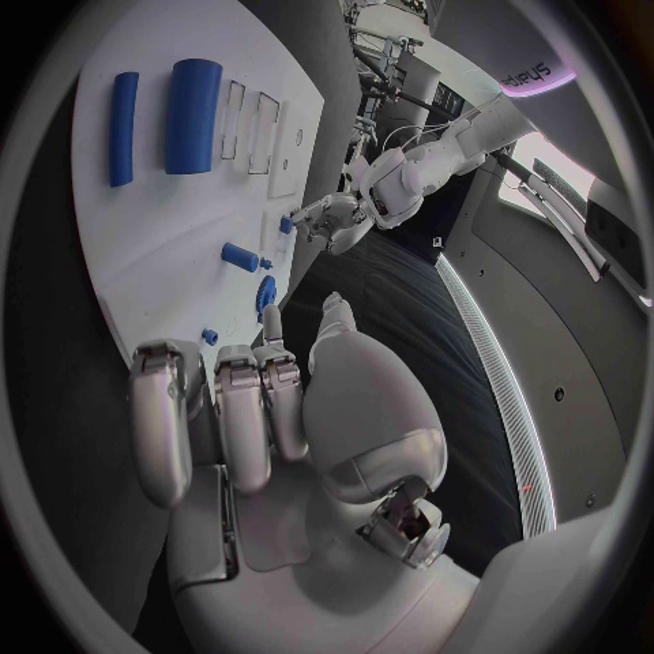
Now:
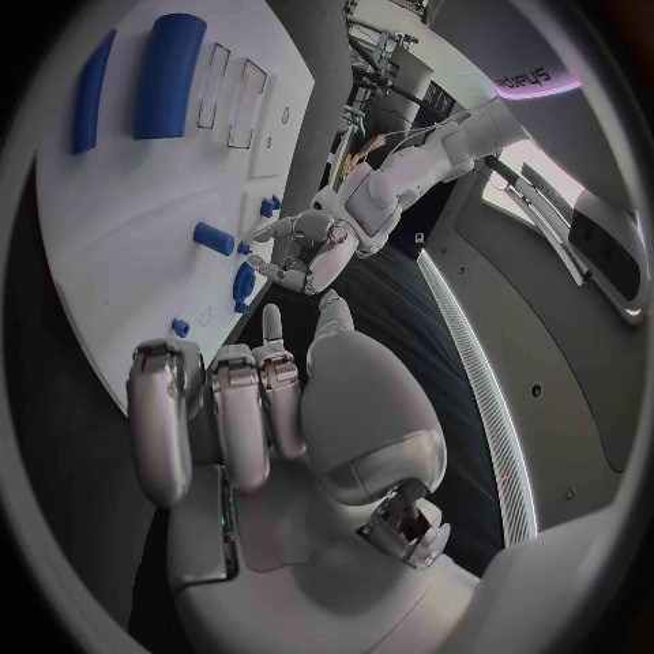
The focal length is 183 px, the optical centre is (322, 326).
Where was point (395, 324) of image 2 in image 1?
[415, 332]
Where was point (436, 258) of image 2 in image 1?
[455, 262]
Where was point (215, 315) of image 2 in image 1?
[240, 325]
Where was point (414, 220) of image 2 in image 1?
[433, 223]
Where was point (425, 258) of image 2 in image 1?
[444, 262]
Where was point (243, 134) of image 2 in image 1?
[261, 160]
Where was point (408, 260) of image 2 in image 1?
[426, 266]
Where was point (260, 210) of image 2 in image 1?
[280, 227]
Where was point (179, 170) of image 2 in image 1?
[207, 198]
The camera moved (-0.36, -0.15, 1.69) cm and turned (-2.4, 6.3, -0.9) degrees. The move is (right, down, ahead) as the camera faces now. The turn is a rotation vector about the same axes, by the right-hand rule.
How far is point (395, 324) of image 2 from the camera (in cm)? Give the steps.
Match in image 1: (415, 332)
Lens distortion: too large to triangulate
Depth by eye ~ 129.1 cm
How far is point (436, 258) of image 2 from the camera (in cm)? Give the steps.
Match in image 1: (455, 262)
Lens distortion: too large to triangulate
Depth by eye ~ 237.0 cm
